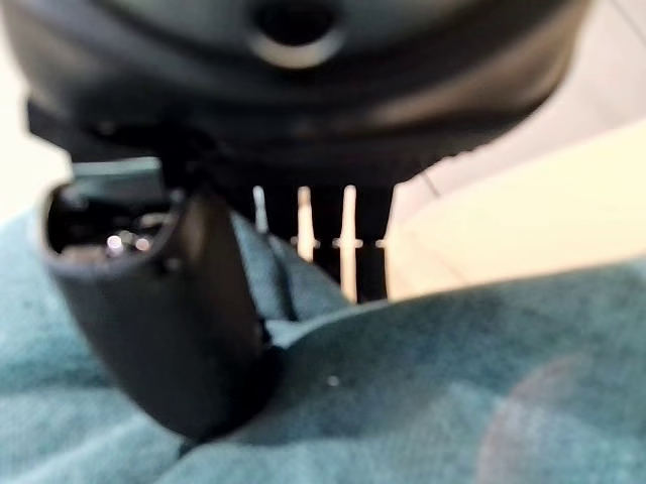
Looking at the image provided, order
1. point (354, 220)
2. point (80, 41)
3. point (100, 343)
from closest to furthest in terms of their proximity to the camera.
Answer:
point (80, 41) < point (100, 343) < point (354, 220)

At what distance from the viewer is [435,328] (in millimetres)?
79

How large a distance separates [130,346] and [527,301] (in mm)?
93

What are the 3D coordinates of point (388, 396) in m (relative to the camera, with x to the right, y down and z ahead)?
(0.016, 0.034, 0.072)

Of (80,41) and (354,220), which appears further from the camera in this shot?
(354,220)

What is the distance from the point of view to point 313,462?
0.229ft

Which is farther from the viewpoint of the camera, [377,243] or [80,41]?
[377,243]

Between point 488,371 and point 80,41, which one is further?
point 488,371

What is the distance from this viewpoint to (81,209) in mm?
60

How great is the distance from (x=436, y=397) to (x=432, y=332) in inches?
0.62

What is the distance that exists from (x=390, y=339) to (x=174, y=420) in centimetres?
5.9

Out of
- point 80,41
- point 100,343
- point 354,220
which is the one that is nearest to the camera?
point 80,41

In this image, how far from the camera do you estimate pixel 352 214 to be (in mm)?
133

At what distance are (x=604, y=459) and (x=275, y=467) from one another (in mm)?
66

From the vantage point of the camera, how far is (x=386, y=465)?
2.54 inches

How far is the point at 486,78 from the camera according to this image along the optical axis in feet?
0.161

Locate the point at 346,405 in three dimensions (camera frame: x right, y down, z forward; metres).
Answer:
(0.006, 0.037, 0.074)

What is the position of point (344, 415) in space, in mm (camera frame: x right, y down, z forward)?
(5, 39, 73)

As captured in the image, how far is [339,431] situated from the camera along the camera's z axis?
0.071m

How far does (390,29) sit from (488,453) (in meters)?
0.076

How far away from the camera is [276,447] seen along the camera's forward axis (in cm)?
7.3

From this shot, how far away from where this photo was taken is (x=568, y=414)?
2.40 inches
